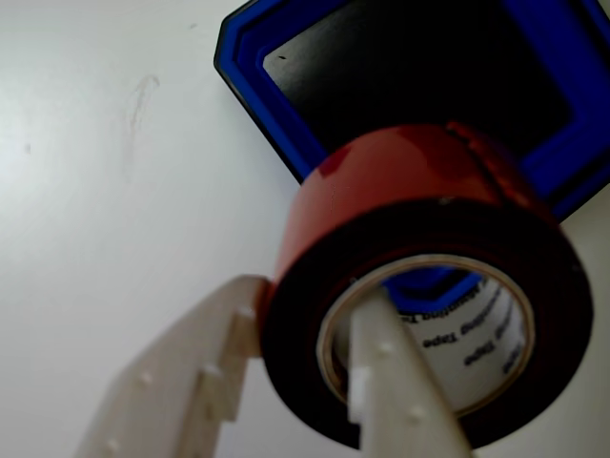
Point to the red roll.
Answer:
(380, 191)

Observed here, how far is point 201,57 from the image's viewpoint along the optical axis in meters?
0.189

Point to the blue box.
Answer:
[256,72]
